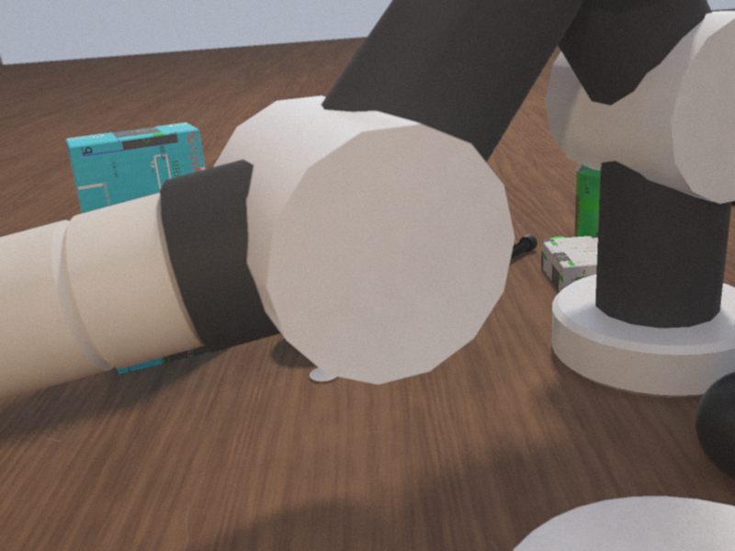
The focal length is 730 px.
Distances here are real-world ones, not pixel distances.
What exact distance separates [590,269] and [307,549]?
34.6 centimetres

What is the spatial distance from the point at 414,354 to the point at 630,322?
225 millimetres

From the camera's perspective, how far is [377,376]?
0.287m

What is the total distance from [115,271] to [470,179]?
5.57 inches

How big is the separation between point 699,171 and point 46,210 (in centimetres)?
85.8

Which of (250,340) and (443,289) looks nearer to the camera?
(443,289)

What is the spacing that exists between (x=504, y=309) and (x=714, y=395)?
0.766 ft

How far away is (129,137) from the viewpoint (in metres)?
0.484

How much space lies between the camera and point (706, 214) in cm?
42.8

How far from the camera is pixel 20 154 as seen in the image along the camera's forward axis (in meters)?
1.431

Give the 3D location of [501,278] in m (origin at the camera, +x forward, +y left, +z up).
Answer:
(0.295, -0.054, -0.001)

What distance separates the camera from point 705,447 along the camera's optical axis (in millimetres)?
359

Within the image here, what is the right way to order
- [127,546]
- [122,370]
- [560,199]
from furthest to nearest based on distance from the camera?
[560,199] > [122,370] > [127,546]

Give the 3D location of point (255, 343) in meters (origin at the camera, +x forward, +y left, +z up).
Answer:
(0.555, 0.084, -0.052)

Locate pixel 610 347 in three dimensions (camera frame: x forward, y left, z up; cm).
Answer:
(44.4, -14.7, -4.4)

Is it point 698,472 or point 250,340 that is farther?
point 698,472

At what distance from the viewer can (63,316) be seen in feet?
0.937

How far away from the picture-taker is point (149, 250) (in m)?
0.286

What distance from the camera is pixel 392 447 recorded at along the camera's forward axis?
0.415 meters

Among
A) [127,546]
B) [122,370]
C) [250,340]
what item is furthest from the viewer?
[122,370]

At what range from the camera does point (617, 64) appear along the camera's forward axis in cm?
39.1

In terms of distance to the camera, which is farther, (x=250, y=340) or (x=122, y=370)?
(x=122, y=370)

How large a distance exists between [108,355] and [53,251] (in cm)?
4.7
